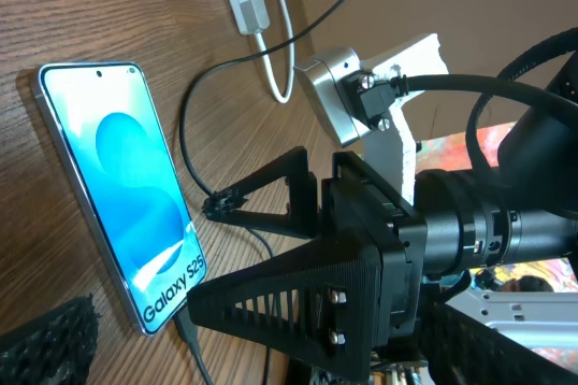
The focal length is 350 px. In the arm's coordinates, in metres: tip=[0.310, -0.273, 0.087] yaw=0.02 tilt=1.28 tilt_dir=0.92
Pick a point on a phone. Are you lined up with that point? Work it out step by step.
Phone: pixel (95, 101)
Going straight down, the gripper lands at: (25, 321)
Offset right in the picture ≈ 0.001 m
Offset up in the picture ≈ 0.103 m
Picture right, in the arm's axes = (cos(yaw), sin(yaw)) = (cos(0.02), sin(0.02)) = (1.000, 0.020)
Picture up, in the arm's axes = (-sin(yaw), cos(yaw)) = (-0.020, 1.000)
Move = offset right · picture right + offset up · picture up = 0.001 · (1.000, 0.020) + 0.103 · (-0.020, 1.000) = (-0.001, 0.103) m
New position = tip + move = (0.310, -0.273) + (-0.001, 0.103) = (0.309, -0.170) m
Distance to move = √((-0.001)² + 0.103²) = 0.103 m
Lined up (within 0.02 m)? 0.103 ≥ 0.02, so no
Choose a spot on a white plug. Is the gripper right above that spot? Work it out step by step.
White plug: pixel (251, 20)
Going straight down, the gripper lands at: (25, 321)
Offset right in the picture ≈ 0.150 m
Offset up in the picture ≈ 0.312 m
Picture right, in the arm's axes = (cos(yaw), sin(yaw)) = (cos(0.02), sin(0.02)) = (1.000, 0.020)
Picture up, in the arm's axes = (-sin(yaw), cos(yaw)) = (-0.020, 1.000)
Move = offset right · picture right + offset up · picture up = 0.150 · (1.000, 0.020) + 0.312 · (-0.020, 1.000) = (0.144, 0.315) m
New position = tip + move = (0.310, -0.273) + (0.144, 0.315) = (0.454, 0.042) m
Distance to move = √(0.144² + 0.315²) = 0.346 m
Lined up (within 0.02 m)? 0.346 ≥ 0.02, so no
